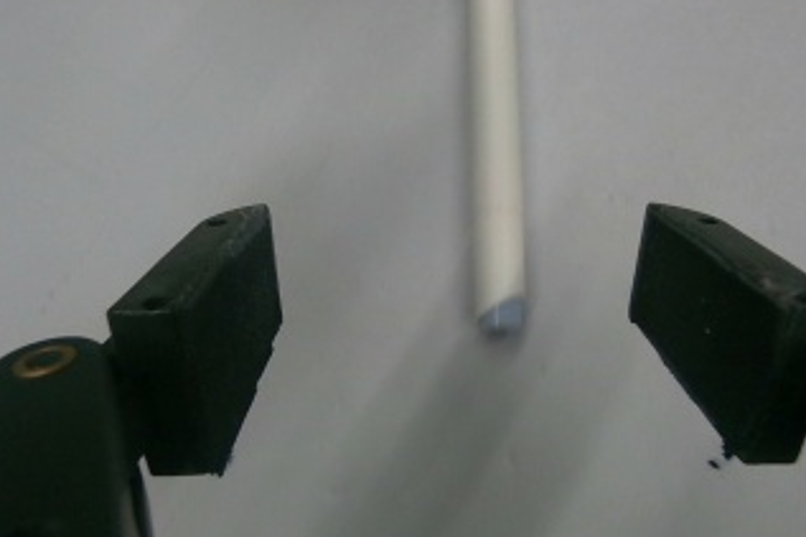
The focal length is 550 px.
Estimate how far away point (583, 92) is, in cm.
15.5
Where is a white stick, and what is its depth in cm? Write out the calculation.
Location: (497, 118)
Endpoints: (475, 153), (519, 152)
Size in the image = sqrt((519 - 475)^2 + (153 - 152)^2) = 44 px
Real size: about 1.1 cm
Depth = focal length * real size / size in the image = 550 * 1.1 / 44 = 13.8 cm
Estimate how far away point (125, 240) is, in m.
0.156
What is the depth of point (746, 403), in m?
0.080
